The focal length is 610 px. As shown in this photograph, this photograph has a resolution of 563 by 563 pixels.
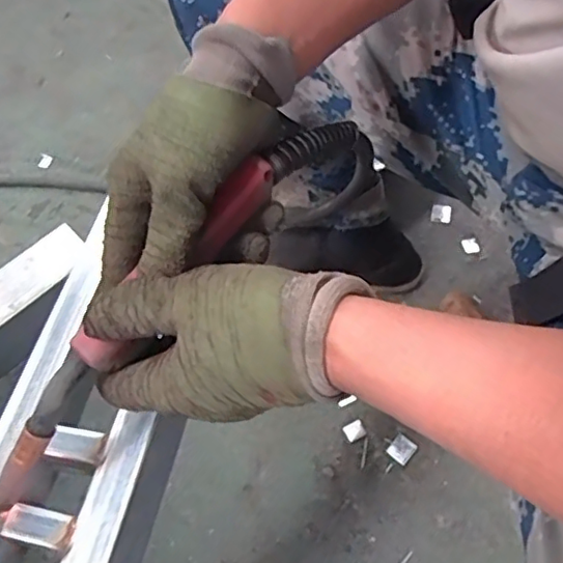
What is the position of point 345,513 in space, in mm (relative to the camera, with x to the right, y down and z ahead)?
(72, 257, 692)

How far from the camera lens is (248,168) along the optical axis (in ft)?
1.154

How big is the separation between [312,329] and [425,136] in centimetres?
30.1

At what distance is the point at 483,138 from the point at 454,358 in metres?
0.281

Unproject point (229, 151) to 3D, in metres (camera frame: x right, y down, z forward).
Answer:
(-0.028, -0.070, 0.325)

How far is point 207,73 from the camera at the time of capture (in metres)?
0.328

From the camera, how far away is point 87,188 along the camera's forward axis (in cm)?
101.8

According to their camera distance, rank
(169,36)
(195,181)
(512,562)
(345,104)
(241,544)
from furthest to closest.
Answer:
(169,36) → (241,544) → (512,562) → (345,104) → (195,181)

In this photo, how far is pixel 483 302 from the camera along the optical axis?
809 mm

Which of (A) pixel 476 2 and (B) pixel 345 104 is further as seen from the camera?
(B) pixel 345 104

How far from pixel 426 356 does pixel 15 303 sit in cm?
60.2

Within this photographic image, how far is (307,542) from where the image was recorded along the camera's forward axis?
682 mm

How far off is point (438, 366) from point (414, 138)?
1.014ft

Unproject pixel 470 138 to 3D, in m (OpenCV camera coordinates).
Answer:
(0.151, -0.115, 0.482)

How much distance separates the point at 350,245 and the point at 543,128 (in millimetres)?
456

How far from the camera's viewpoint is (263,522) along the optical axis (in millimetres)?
702

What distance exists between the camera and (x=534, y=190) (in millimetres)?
422

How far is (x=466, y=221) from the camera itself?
0.865 metres

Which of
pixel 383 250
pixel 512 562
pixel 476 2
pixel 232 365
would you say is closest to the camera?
pixel 232 365

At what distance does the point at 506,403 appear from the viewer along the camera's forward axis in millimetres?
229

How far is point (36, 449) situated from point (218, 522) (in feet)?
1.311

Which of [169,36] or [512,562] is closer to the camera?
[512,562]

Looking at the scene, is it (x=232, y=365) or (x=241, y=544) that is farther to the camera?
(x=241, y=544)
